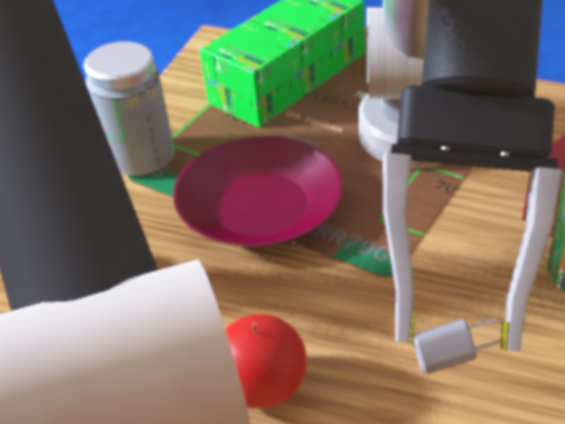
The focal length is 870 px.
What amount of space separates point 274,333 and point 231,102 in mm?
353

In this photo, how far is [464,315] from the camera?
27.41 inches

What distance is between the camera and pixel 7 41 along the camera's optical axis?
1.010 feet

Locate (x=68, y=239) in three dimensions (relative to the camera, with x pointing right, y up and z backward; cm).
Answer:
(-6.0, -0.8, -25.9)

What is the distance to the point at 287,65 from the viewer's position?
2.930 ft

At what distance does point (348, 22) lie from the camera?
3.099 feet

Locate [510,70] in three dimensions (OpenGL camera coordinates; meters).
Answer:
(0.124, 0.078, -0.464)

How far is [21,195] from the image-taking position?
0.271 meters

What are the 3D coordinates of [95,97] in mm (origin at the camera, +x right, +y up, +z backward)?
(-162, 101, -799)

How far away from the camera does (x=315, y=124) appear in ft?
2.953

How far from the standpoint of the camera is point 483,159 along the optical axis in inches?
18.92

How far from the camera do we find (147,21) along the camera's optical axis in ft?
8.796

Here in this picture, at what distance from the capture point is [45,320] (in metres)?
0.237
